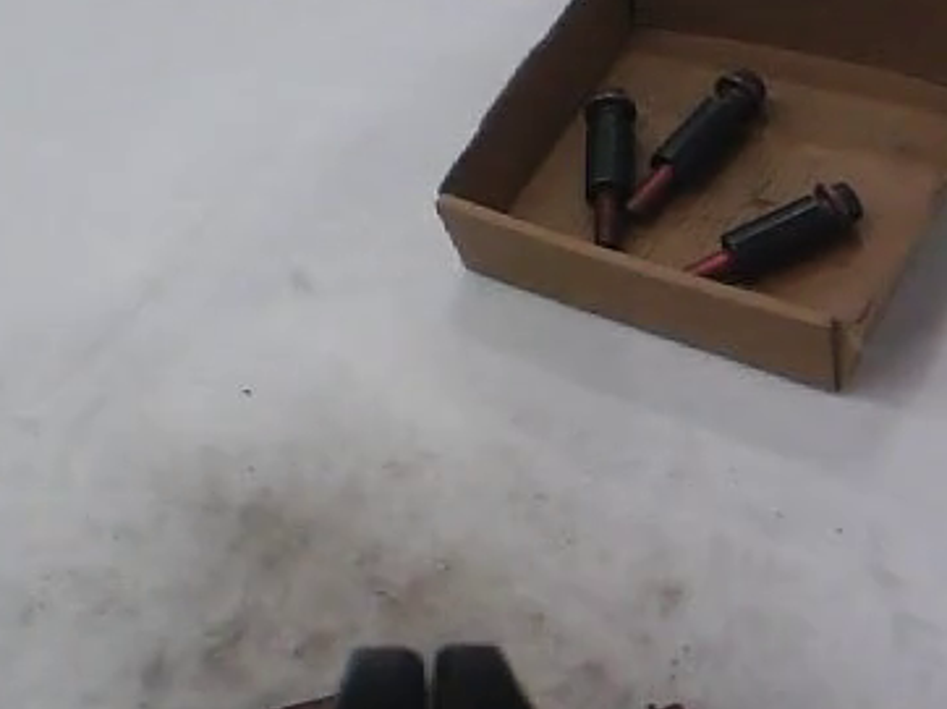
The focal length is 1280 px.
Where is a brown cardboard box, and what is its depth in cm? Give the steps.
Location: (885, 66)
Edge pixels: (523, 60), (937, 198)
Apparent size = sqrt((937 - 523)^2 + (198 - 60)^2) = 436 px
Physical size ≈ 16.1 cm
Depth = focal length * physical size / apparent size = 1280 * 16.1 / 436 = 47.3 cm
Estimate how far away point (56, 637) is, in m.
0.449
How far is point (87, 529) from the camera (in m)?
0.472
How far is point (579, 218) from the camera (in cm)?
49.6
